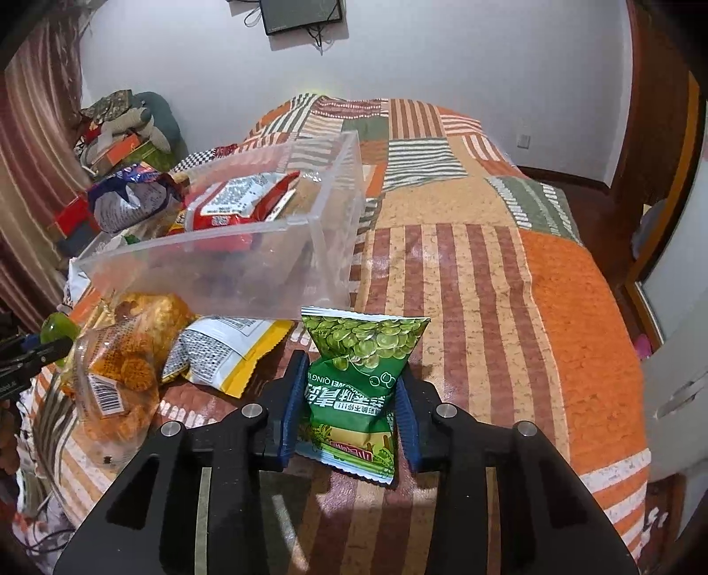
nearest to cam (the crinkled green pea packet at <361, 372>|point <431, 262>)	the crinkled green pea packet at <361, 372>
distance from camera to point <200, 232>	127 mm
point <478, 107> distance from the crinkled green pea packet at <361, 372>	1684 mm
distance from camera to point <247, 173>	248 mm
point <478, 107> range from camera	1152 mm
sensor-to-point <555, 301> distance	149 mm
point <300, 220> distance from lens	112 mm
